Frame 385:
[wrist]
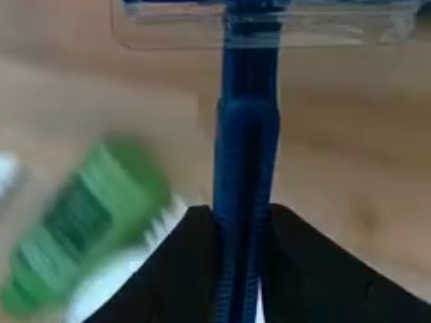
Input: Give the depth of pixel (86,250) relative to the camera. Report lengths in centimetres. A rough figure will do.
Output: about 23 cm
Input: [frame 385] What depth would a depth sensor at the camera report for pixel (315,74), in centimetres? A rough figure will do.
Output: about 21 cm
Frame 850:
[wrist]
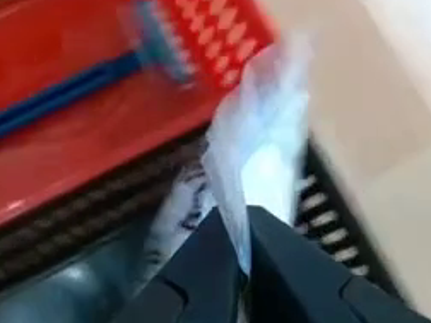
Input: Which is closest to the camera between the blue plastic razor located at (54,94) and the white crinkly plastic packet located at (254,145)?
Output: the white crinkly plastic packet
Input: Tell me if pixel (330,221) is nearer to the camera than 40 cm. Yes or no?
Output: yes
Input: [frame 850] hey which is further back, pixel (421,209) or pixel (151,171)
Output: pixel (421,209)
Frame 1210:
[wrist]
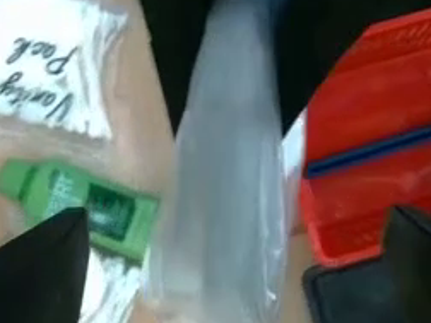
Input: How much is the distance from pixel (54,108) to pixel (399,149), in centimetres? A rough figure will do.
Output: about 21 cm
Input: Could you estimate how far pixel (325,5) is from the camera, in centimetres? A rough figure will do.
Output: about 9 cm
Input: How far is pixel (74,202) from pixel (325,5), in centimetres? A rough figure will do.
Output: about 24 cm
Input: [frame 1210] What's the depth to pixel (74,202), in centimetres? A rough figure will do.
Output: about 31 cm
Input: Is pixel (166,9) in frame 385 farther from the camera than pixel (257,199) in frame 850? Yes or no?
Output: no
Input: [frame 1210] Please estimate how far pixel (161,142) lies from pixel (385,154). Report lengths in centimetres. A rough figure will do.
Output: about 14 cm
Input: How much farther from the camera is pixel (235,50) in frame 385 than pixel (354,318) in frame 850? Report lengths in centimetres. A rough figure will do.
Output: 2 cm
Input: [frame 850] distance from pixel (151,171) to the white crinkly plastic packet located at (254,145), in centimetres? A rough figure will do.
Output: about 8 cm
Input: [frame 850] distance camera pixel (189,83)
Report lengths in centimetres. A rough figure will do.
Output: about 24 cm
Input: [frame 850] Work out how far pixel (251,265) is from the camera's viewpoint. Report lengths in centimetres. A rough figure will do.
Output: about 9 cm
